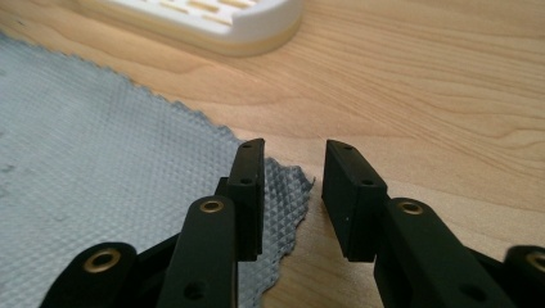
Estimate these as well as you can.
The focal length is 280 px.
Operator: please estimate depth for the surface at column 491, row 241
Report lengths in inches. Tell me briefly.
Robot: Around 3.9 inches.
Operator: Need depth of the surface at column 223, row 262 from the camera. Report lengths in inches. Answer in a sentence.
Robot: The depth is 2.0 inches.
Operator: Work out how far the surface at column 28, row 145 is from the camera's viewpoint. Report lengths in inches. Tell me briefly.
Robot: Depth: 5.2 inches.
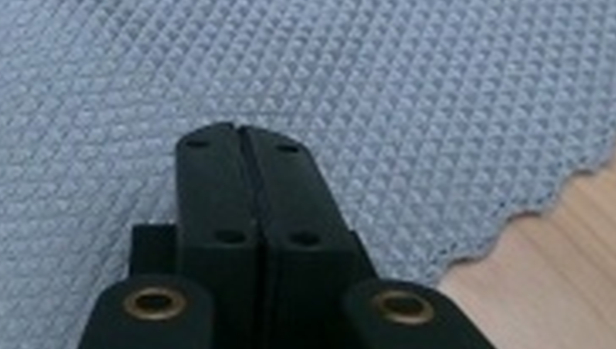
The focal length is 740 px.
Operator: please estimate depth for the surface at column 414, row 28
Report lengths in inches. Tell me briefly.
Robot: Around 5.4 inches.
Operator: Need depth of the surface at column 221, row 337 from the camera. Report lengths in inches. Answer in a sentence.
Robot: The depth is 3.1 inches.
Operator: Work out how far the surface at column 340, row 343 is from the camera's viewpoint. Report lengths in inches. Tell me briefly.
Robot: Depth: 2.9 inches.
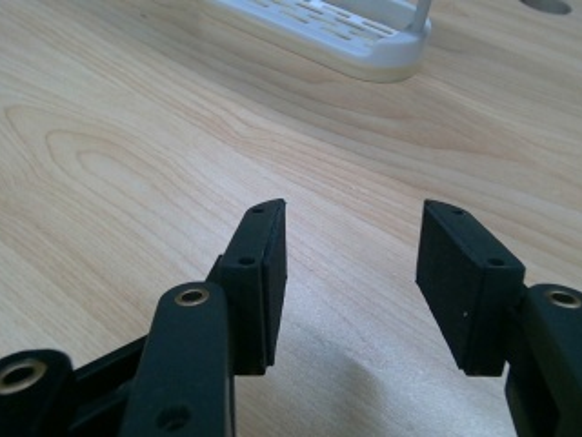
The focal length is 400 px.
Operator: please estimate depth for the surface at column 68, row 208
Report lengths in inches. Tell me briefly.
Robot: Around 6.3 inches.
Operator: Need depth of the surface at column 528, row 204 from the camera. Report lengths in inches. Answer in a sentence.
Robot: The depth is 6.9 inches.
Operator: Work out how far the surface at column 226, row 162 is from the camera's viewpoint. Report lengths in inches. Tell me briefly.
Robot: Depth: 7.1 inches.
